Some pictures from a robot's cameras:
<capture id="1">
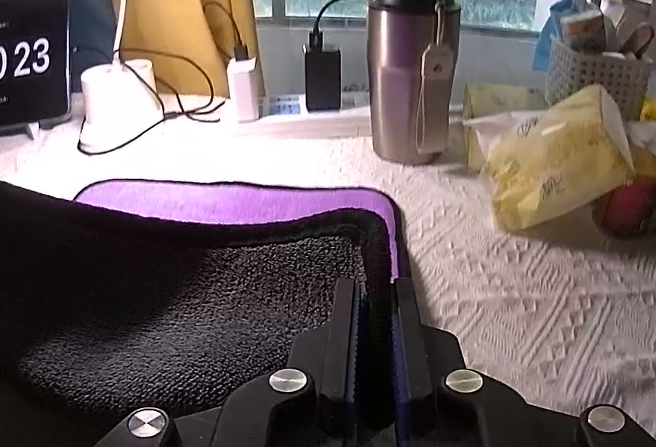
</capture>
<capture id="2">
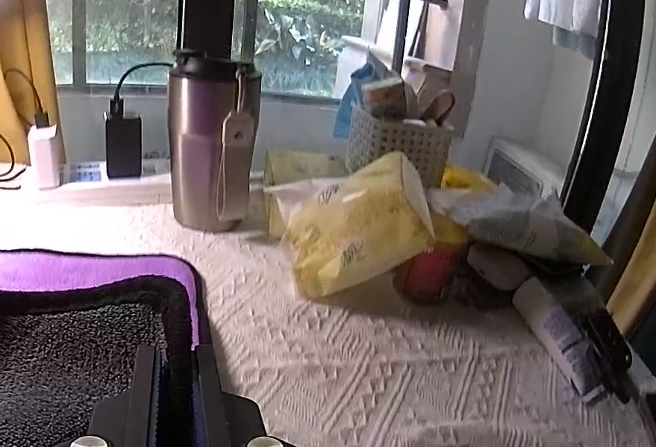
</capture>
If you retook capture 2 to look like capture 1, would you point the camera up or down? Down
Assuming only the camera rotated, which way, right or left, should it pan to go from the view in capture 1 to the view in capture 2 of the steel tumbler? Right
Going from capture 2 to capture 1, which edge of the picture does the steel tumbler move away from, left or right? Left
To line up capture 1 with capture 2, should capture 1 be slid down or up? Down
